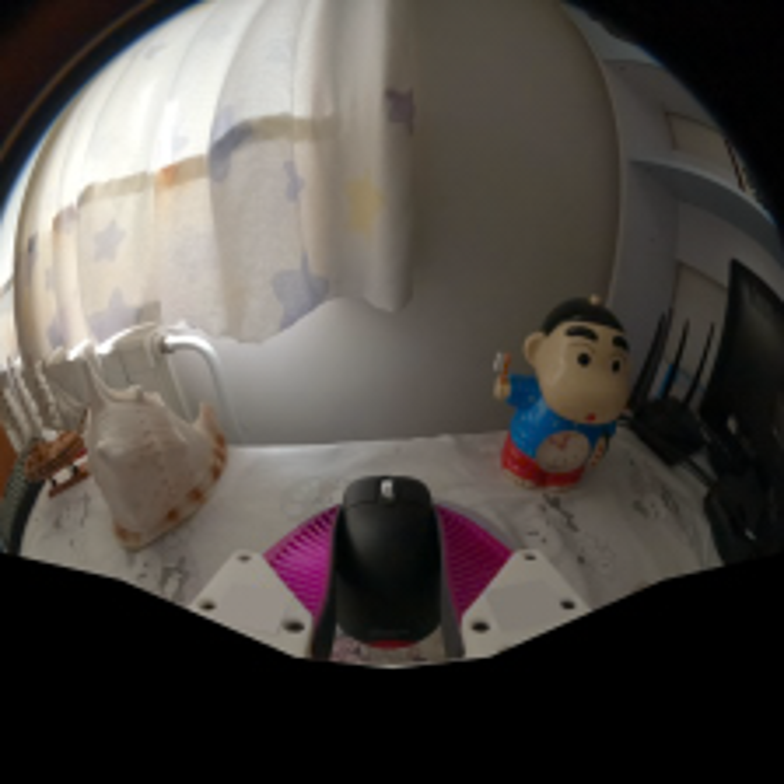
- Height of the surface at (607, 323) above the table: 0.212m
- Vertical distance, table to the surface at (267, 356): 0.000m
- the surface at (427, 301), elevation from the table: 0.115m
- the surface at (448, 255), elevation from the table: 0.206m
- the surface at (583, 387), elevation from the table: 0.156m
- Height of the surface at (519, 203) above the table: 0.328m
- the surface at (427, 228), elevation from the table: 0.254m
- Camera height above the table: 0.279m
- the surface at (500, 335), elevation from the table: 0.051m
